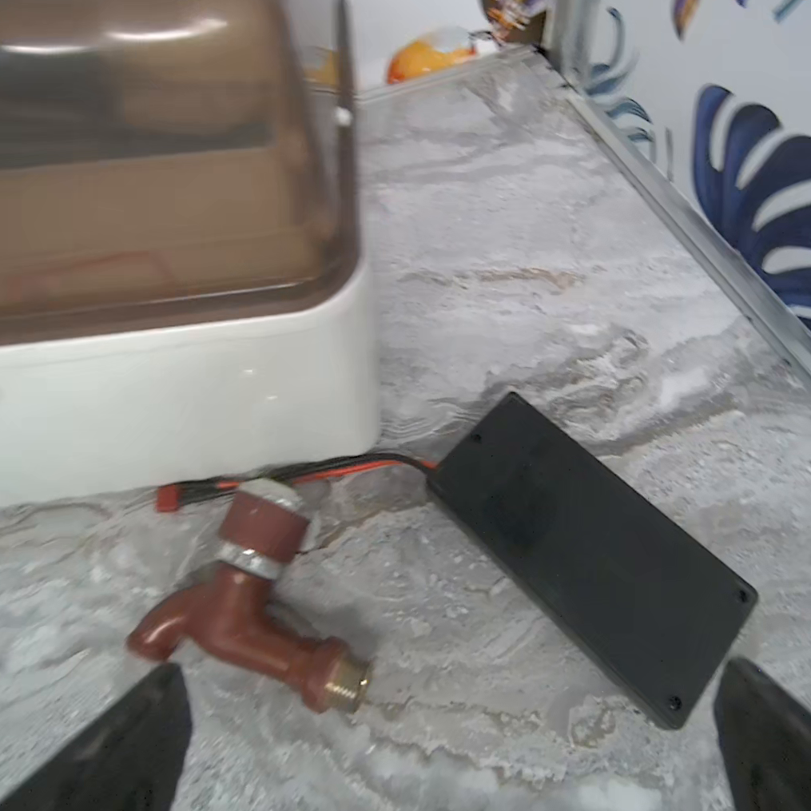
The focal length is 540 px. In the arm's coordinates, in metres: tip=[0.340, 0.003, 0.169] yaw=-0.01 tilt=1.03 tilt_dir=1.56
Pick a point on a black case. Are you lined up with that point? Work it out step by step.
Black case: at (588, 548)
Spot straight below the gripper: (462, 730)
Gap right in the image ≈ 0.058 m
Gap up in the image ≈ 0.068 m
Image right, in the arm's axes = (cos(yaw), sin(yaw)) = (cos(-0.01), sin(-0.01)) = (1.000, -0.010)
Image up, in the arm's axes = (-sin(yaw), cos(yaw)) = (0.010, 1.000)
Move = gap right · image right + gap up · image up = 0.058 · (1.000, -0.010) + 0.068 · (0.010, 1.000) = (0.059, 0.067) m
Target = tip + move = (0.340, 0.003) + (0.059, 0.067) = (0.399, 0.070) m
Distance to move = √(0.059² + 0.067²) = 0.089 m
Lined up (within 0.02 m)? 0.089 ≥ 0.02, so no
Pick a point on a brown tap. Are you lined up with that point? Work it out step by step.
Brown tap: at (245, 622)
Spot straight below the gripper: (462, 730)
Gap right in the image ≈ -0.095 m
Gap up in the image ≈ 0.036 m
Image right, in the arm's axes = (cos(yaw), sin(yaw)) = (cos(-0.01), sin(-0.01)) = (1.000, -0.010)
Image up, in the arm's axes = (-sin(yaw), cos(yaw)) = (0.010, 1.000)
Move = gap right · image right + gap up · image up = -0.095 · (1.000, -0.010) + 0.036 · (0.010, 1.000) = (-0.095, 0.037) m
Target = tip + move = (0.340, 0.003) + (-0.095, 0.037) = (0.245, 0.040) m
Distance to move = √((-0.095)² + 0.037²) = 0.102 m
Lined up (within 0.02 m)? 0.102 ≥ 0.02, so no
